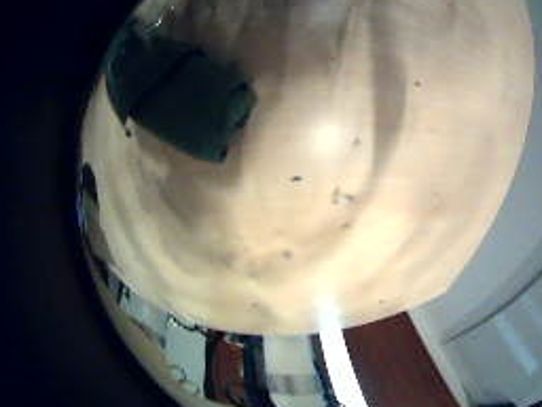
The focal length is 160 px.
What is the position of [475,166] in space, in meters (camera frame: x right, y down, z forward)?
(0.142, -0.023, 0.046)

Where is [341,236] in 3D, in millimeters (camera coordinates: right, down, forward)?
(45, 23, 100)

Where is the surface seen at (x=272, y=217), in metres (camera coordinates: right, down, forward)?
(0.000, 0.008, 0.100)

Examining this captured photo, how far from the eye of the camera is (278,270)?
131 mm

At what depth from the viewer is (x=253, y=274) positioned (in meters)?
0.139

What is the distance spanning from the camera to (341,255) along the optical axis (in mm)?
112

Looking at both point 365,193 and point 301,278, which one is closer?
point 365,193

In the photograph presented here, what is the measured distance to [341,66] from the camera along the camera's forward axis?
4.9 centimetres

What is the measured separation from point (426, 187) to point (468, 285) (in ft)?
3.231

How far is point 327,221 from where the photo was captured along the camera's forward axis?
95 mm

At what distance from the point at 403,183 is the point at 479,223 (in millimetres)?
150

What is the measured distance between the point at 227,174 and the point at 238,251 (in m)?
0.059

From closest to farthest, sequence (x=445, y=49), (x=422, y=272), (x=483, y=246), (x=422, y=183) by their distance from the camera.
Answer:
(x=445, y=49), (x=422, y=183), (x=422, y=272), (x=483, y=246)

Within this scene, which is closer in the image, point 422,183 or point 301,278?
point 422,183

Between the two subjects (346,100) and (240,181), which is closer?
(346,100)

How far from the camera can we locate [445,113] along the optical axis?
4.0 cm

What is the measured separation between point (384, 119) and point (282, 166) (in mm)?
56

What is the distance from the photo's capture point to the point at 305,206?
0.300 ft

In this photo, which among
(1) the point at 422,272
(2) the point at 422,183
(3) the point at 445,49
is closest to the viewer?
(3) the point at 445,49

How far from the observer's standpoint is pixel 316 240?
10.6 cm

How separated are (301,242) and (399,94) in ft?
0.349

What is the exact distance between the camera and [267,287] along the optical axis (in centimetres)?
14.9

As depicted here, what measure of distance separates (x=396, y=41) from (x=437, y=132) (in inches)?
2.24
